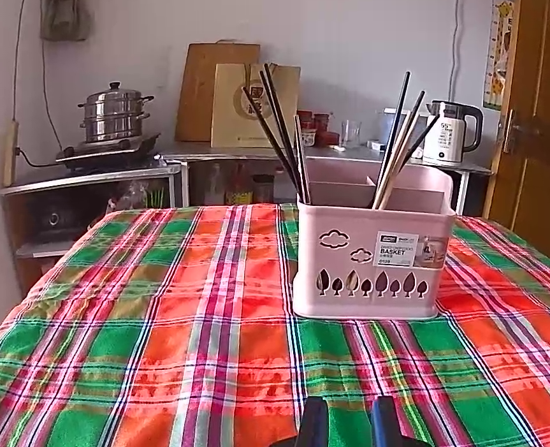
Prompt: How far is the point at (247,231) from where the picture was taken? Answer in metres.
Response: 0.60 metres

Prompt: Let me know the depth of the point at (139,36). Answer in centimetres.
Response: 156 centimetres

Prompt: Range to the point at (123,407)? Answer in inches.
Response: 10 inches

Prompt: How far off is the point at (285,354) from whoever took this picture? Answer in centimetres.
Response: 31 centimetres

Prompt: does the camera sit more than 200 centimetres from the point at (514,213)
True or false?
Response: false

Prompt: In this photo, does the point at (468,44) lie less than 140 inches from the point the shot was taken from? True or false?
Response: true

